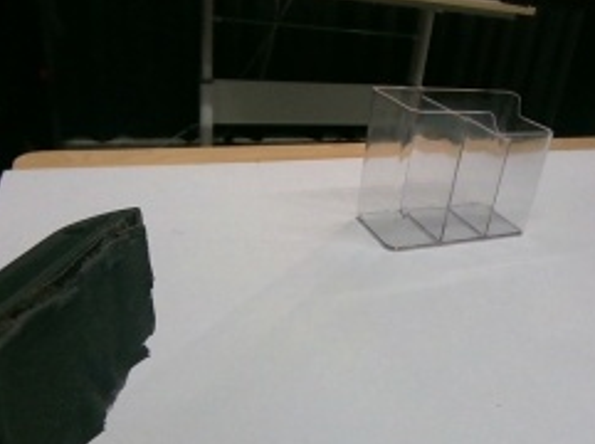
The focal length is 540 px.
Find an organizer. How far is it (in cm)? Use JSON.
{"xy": [455, 144], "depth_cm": 36.2}
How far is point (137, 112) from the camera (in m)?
2.13
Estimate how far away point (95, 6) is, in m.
1.89
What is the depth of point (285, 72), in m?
2.15
